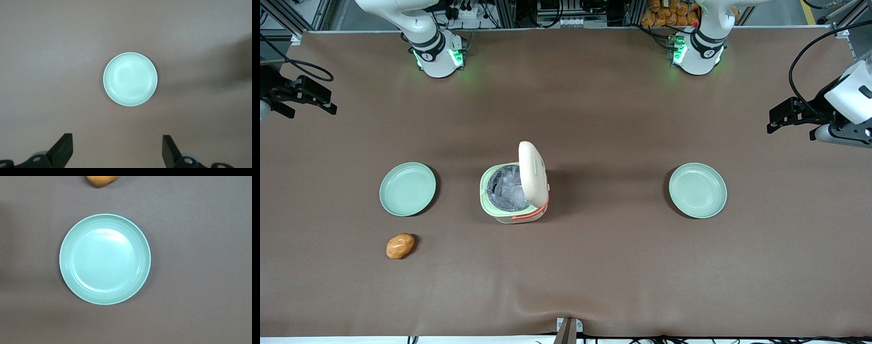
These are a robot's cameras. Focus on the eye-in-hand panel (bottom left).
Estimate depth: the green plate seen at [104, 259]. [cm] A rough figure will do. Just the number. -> 60
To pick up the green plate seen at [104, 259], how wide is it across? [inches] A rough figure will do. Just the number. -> 8
